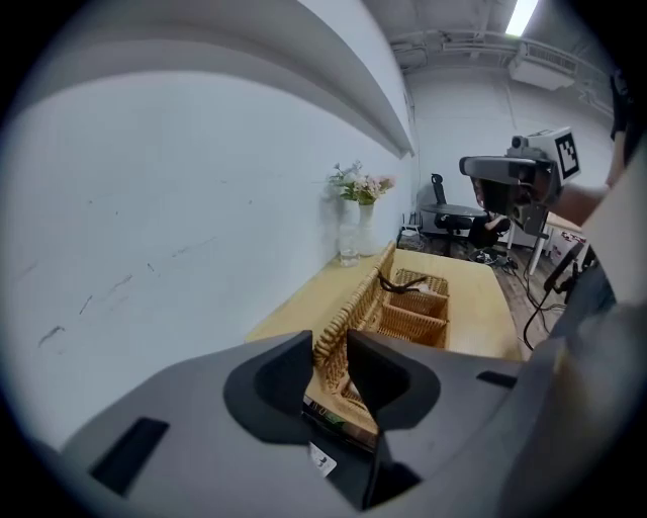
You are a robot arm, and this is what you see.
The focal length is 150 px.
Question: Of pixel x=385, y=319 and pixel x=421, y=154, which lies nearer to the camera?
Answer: Pixel x=385, y=319

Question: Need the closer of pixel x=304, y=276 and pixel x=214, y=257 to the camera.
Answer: Pixel x=214, y=257

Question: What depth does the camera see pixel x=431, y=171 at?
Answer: 2033 millimeters

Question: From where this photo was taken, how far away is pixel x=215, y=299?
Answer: 263 millimeters

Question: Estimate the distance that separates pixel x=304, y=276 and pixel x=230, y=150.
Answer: 388 millimeters

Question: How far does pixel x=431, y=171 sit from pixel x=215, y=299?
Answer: 3050 millimeters

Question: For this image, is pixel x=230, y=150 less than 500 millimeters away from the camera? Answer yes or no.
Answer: Yes

